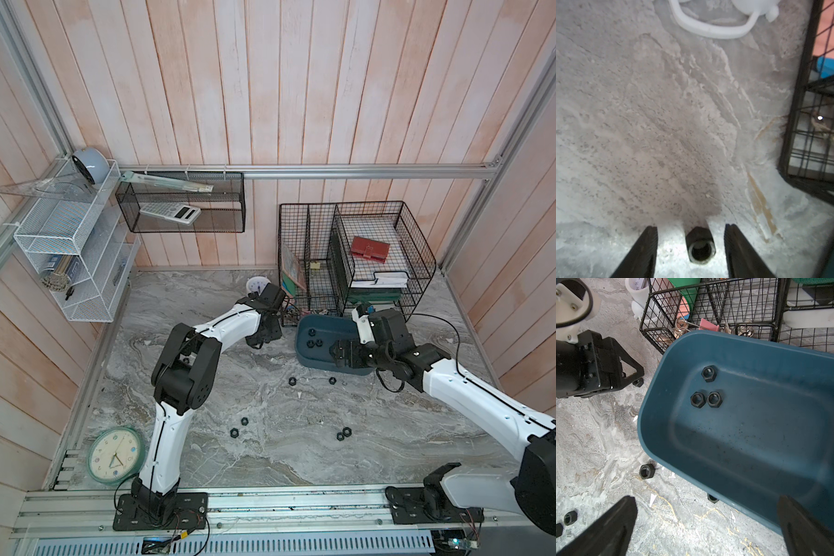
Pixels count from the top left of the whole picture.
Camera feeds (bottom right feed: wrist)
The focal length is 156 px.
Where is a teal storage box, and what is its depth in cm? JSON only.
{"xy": [771, 427], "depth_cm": 21.6}
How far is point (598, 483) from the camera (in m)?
0.279
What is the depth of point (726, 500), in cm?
15.2
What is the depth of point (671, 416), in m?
0.253
